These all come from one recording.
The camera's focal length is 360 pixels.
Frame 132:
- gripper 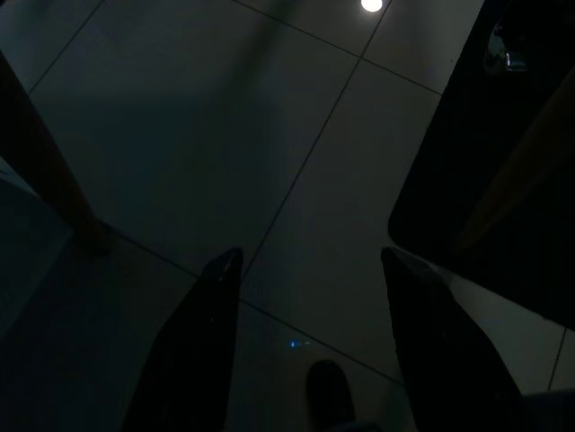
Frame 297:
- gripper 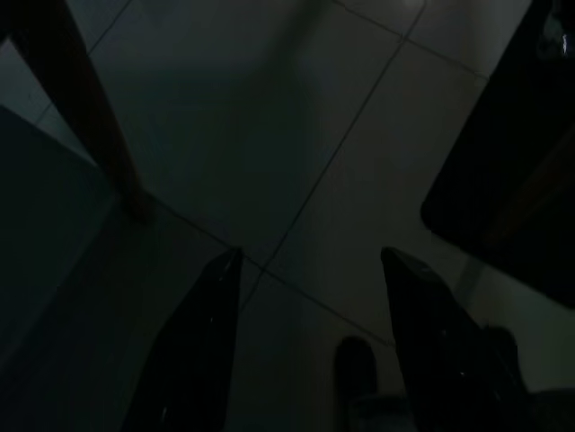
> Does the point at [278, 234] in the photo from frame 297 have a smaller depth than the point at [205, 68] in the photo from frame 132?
Yes.
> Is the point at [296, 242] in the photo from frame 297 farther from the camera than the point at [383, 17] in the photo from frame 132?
No.
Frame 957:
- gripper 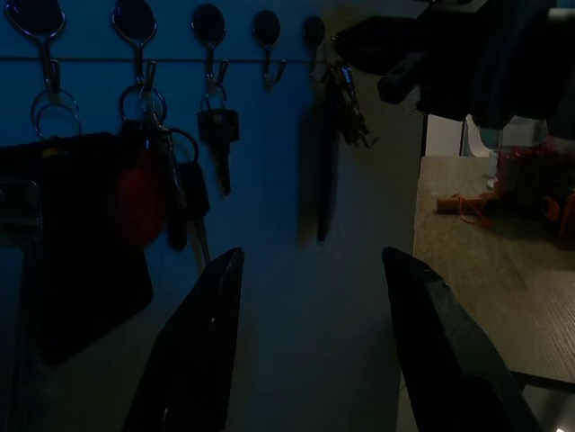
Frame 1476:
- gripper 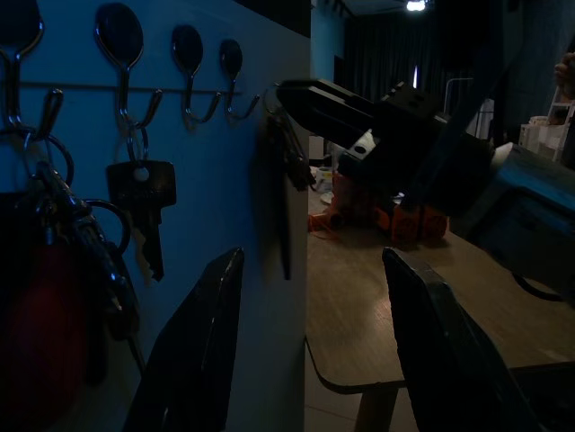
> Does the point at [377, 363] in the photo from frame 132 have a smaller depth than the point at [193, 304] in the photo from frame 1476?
No.
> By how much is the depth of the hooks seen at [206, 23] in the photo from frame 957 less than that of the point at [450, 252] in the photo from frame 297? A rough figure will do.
47 centimetres.
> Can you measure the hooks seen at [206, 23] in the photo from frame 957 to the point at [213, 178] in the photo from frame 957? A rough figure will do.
8 centimetres.
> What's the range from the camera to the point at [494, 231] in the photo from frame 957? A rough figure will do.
64 centimetres.
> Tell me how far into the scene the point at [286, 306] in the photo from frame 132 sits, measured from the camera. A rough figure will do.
64 centimetres.
